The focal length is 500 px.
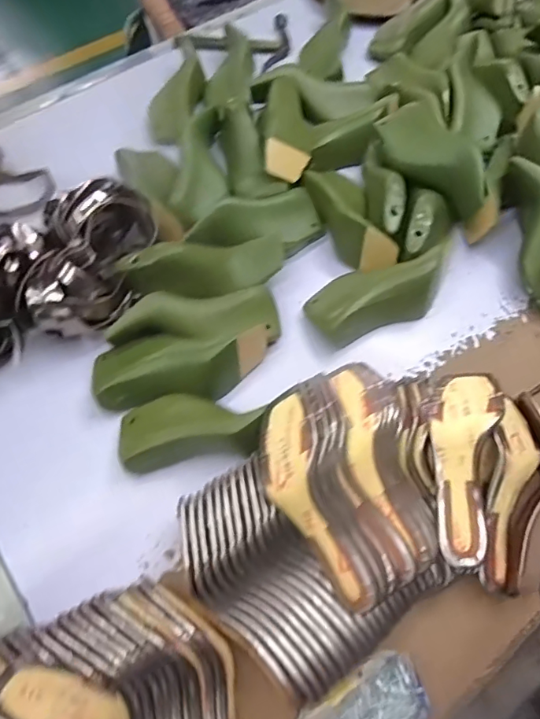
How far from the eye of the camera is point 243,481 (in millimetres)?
529

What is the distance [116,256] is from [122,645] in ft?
1.699

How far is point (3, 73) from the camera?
224.6cm

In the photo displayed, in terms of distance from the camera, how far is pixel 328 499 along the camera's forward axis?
0.492m

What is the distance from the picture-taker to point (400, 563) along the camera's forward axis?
482mm

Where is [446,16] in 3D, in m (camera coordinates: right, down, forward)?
(0.339, -0.658, 0.950)

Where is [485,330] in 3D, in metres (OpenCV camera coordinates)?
(0.304, -0.042, 0.700)

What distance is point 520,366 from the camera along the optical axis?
0.649m

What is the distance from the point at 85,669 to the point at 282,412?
0.292 meters

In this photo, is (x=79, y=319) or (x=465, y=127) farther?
(x=465, y=127)

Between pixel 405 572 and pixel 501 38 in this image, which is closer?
pixel 405 572

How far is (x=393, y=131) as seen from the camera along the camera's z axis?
0.757 m

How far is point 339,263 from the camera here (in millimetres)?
748

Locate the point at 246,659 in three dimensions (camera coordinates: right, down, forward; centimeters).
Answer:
(-2.4, 30.4, 50.3)

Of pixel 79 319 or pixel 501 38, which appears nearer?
pixel 79 319

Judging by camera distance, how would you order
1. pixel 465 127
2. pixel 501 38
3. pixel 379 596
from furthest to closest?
pixel 501 38, pixel 465 127, pixel 379 596

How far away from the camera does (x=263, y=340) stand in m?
0.662

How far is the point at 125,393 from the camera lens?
602mm

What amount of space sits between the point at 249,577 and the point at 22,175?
72.5 cm

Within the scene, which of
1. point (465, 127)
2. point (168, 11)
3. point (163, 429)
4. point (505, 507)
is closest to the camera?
point (505, 507)

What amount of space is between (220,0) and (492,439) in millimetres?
1303

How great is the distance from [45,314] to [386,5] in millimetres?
1011

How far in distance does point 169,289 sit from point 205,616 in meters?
0.396
